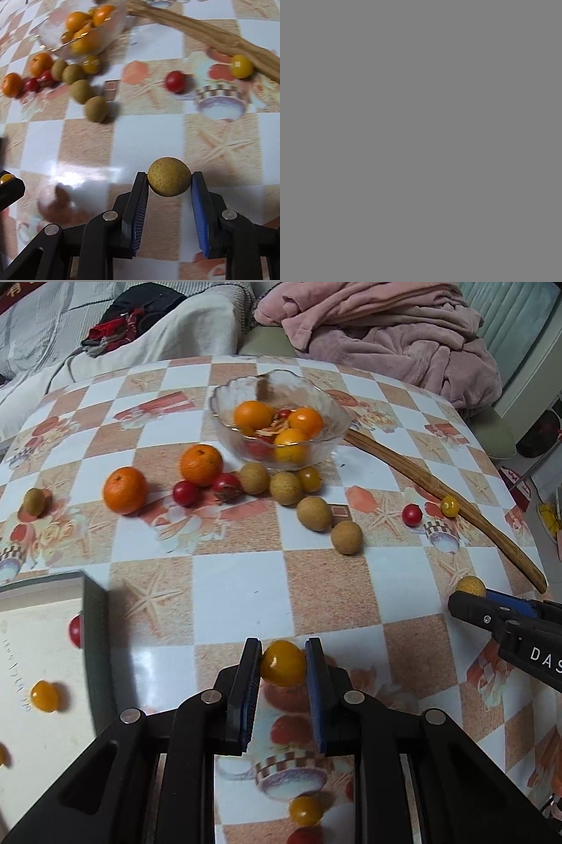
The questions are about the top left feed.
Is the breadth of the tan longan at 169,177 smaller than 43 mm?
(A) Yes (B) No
A
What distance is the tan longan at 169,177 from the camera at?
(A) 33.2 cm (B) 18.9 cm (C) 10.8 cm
C
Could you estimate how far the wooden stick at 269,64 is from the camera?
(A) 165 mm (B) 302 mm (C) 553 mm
A
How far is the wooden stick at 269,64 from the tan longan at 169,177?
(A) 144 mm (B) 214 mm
A
